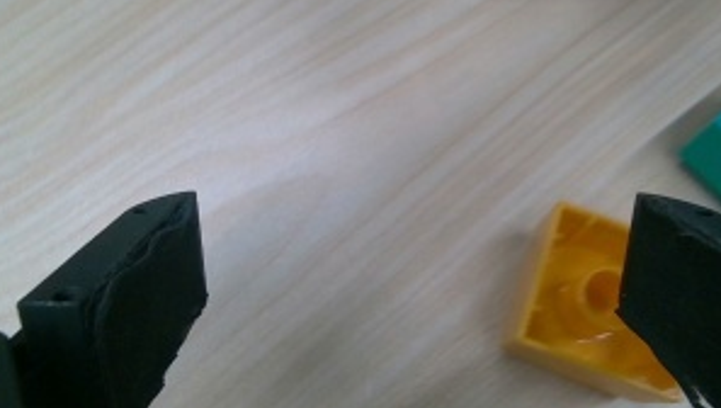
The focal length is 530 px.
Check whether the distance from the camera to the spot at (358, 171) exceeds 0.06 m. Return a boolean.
True
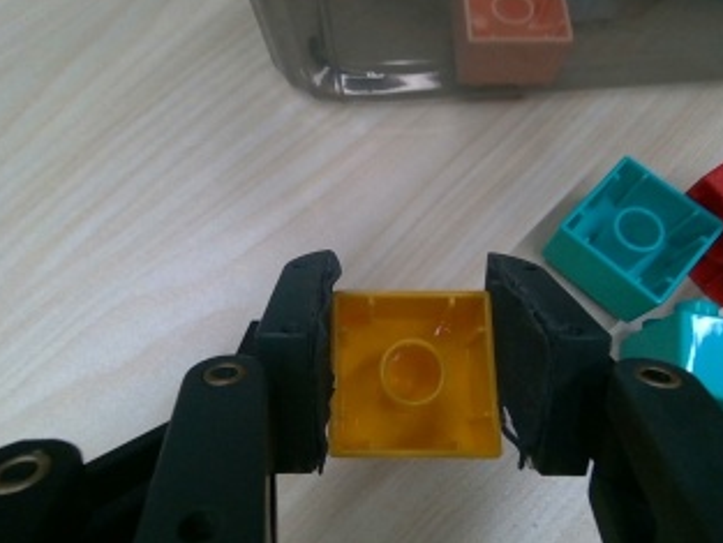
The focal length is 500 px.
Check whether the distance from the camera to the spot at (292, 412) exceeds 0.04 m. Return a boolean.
True
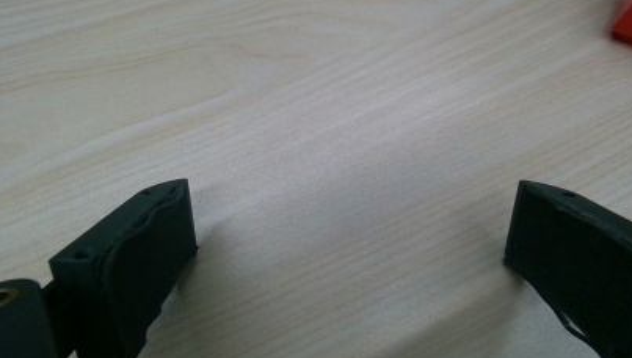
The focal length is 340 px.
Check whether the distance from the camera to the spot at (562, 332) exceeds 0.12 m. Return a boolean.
False
